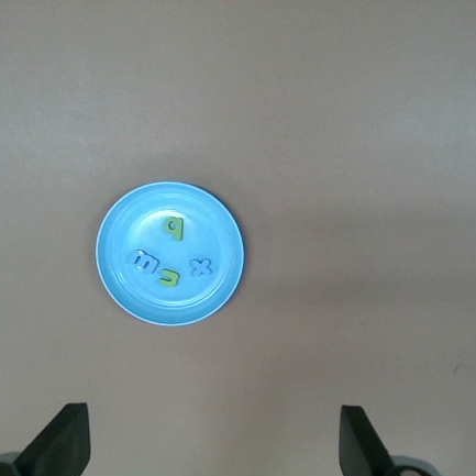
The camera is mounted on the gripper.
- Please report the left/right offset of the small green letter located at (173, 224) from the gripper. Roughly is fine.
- 8 cm to the left.
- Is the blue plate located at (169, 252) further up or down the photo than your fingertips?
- Up.
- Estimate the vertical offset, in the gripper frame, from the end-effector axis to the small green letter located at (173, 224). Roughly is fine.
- 8 cm up.
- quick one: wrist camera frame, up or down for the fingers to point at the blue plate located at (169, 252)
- Up.
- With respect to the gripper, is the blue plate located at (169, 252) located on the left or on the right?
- Left.
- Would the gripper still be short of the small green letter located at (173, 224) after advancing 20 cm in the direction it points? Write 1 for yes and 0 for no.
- 1
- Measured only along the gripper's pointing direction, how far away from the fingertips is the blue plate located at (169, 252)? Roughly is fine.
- 44 cm.
